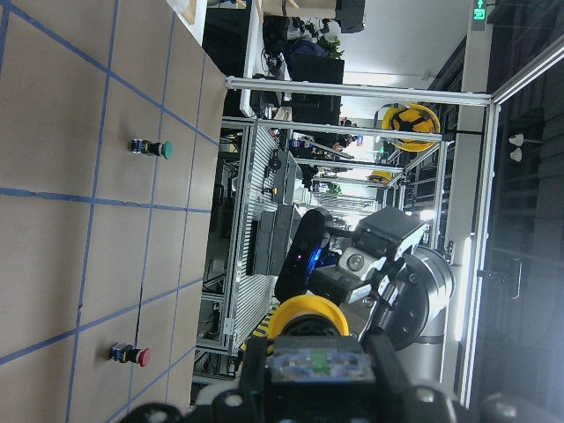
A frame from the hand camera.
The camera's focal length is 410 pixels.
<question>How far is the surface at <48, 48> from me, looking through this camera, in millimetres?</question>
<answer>591</answer>
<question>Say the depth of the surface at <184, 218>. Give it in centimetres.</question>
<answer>121.6</answer>
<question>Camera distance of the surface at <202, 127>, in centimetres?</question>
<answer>126.3</answer>
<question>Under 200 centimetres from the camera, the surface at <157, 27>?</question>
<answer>yes</answer>
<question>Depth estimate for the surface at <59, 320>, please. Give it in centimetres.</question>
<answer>69.7</answer>
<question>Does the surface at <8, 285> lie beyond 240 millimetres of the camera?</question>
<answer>yes</answer>
